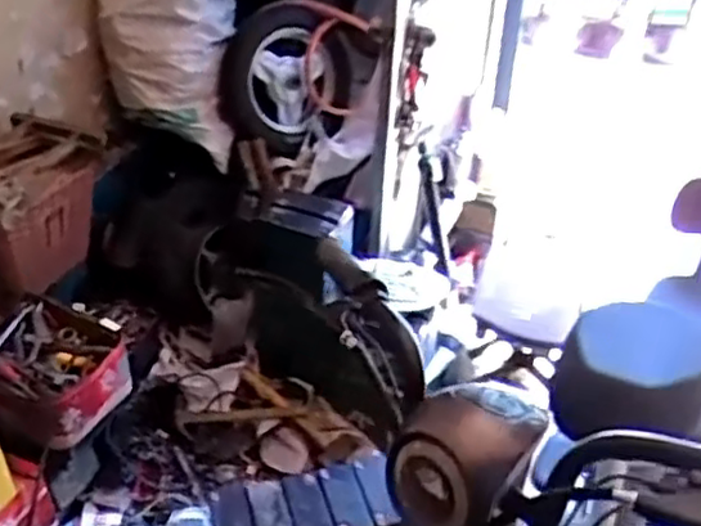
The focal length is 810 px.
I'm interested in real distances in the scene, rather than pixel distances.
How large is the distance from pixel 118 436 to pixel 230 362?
1.067ft

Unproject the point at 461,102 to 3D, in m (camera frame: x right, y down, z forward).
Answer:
(0.323, -0.475, 2.444)

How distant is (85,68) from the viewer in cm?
204.2

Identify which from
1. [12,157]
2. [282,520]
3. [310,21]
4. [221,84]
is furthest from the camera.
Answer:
[310,21]

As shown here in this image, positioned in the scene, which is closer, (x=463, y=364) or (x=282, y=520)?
(x=282, y=520)

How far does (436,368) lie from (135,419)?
77.2 cm

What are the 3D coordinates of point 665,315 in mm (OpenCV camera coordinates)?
(521, 88, 1401)

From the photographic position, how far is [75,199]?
5.796ft

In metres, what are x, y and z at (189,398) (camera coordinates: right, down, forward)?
(-0.391, 0.329, 1.936)

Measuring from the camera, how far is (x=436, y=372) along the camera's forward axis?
2091 mm

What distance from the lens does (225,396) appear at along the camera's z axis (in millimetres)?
1955

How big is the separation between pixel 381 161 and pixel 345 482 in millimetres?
885

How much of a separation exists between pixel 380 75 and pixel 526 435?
4.300 ft

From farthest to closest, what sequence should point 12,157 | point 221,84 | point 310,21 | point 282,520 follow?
point 310,21, point 221,84, point 12,157, point 282,520

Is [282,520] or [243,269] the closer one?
[282,520]

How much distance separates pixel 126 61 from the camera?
6.697ft

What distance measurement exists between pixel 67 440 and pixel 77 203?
58.4 cm

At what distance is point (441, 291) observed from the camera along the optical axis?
1948 millimetres

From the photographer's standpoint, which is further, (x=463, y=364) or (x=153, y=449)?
(x=463, y=364)

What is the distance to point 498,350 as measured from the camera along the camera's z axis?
7.170 ft

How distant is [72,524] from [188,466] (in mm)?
289

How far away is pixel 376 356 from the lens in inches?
30.73

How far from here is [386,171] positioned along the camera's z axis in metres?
2.142
